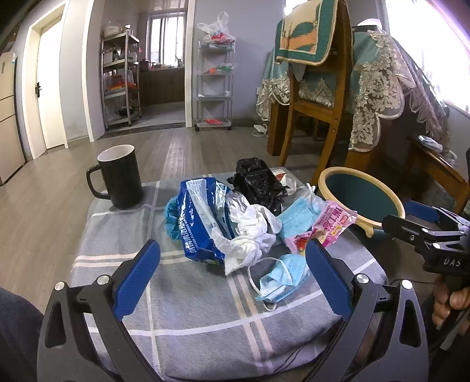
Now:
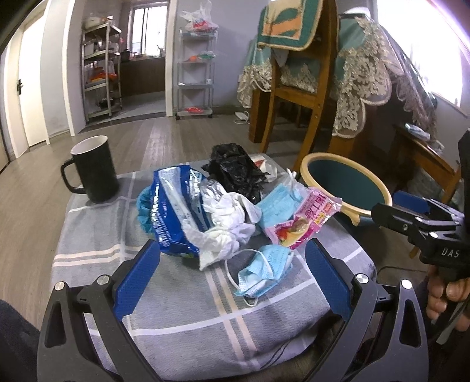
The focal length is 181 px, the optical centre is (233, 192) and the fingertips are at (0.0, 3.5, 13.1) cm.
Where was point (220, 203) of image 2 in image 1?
[245, 214]
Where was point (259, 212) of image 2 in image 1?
[280, 223]
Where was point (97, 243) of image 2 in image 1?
[121, 247]
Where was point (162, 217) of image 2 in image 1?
[189, 225]
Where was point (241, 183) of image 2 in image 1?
[263, 196]
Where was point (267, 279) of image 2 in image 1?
[286, 285]
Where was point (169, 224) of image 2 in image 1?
[196, 232]
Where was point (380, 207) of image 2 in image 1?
[390, 219]
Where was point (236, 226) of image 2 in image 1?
[260, 236]
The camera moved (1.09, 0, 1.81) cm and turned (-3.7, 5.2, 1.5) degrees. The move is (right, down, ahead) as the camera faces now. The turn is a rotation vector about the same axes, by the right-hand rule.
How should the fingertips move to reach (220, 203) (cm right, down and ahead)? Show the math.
In image 1: (245, 214)
Lens distortion: small
With the camera's turn undone = (245, 214) rotated by (3.7, -5.2, -1.5) degrees = (229, 202)
Disparity in x = 229 - 220 = 9 px, too small to triangulate
Depth by eye ~ 22.1 cm
Right of the camera = (x - centre x) * depth / focal length = (220 - 233) * 22.1 / 181 = -1.6 cm
Down from the camera = (y - centre y) * depth / focal length = (203 - 192) * 22.1 / 181 = 1.3 cm
From the fingertips = (right, down, depth) - fingertips = (-1.6, 1.3, 22.1) - (0.0, 3.5, 13.1) = (-1.6, -2.2, 9.0) cm
Between the fingers? no
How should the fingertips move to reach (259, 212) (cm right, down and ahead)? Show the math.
In image 1: (280, 223)
Lens distortion: small
With the camera's turn undone = (280, 223) rotated by (3.7, -5.2, -1.5) degrees = (263, 210)
Disparity in x = 263 - 259 = 4 px, too small to triangulate
Depth by eye ~ 26.8 cm
Right of the camera ~ 4.0 cm
Down from the camera ~ 2.9 cm
From the fingertips = (right, down, depth) - fingertips = (4.0, 2.9, 26.8) - (0.0, 3.5, 13.1) = (4.0, -0.6, 13.7) cm
Between the fingers? no
